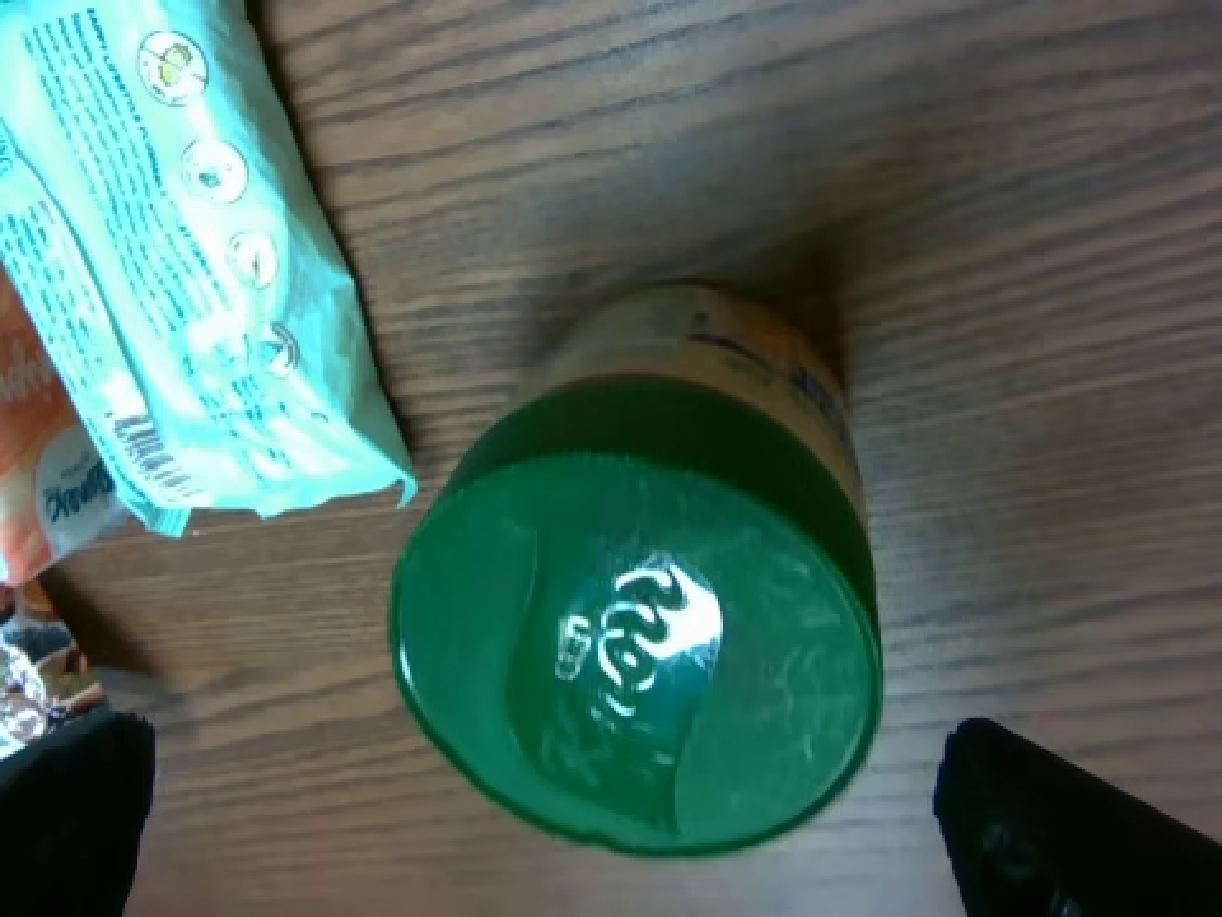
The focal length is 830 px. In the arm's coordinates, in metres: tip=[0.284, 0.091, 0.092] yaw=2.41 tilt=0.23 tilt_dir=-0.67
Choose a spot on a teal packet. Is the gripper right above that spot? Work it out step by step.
Teal packet: at (100, 100)
Going straight down, the gripper lands at: (572, 676)
Gap right in the picture ≈ -0.105 m
Gap up in the picture ≈ 0.067 m
Picture right, in the arm's axes = (cos(yaw), sin(yaw)) = (cos(2.41), sin(2.41)) = (-0.744, 0.668)
Picture up, in the arm's axes = (-sin(yaw), cos(yaw)) = (-0.668, -0.744)
Move = gap right × picture right + gap up × picture up = -0.105 × (-0.744, 0.668) + 0.067 × (-0.668, -0.744) = (0.033, -0.120) m
Goal = tip + move = (0.284, 0.091) + (0.033, -0.120) = (0.317, -0.029) m
Length of the move = √(0.033² + (-0.120)²) = 0.124 m
Lined up (within 0.02 m)? 0.124 ≥ 0.02, so no
